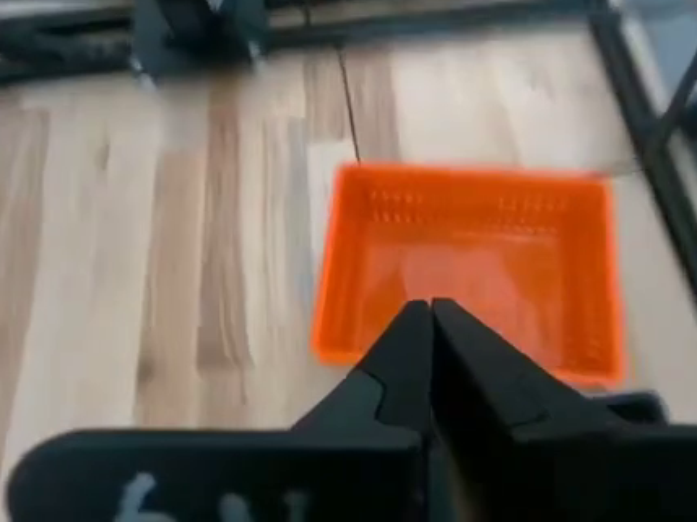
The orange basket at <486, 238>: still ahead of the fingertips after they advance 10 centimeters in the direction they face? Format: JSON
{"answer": true}
